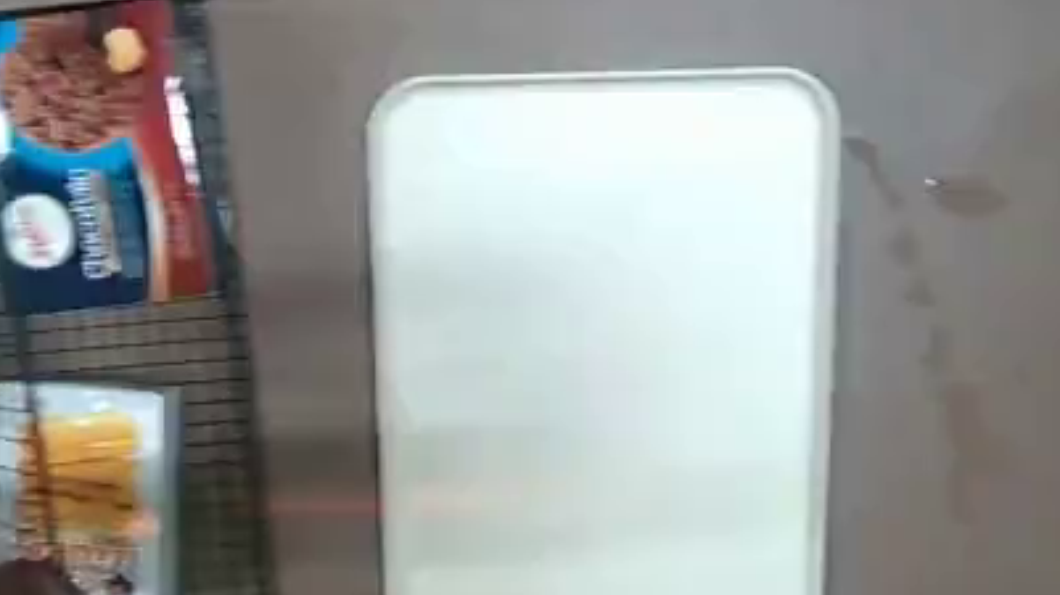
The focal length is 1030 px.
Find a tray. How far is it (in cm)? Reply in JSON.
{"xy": [601, 376], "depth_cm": 61.5}
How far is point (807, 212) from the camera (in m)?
0.598
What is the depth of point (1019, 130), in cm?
58.9
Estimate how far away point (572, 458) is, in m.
0.624
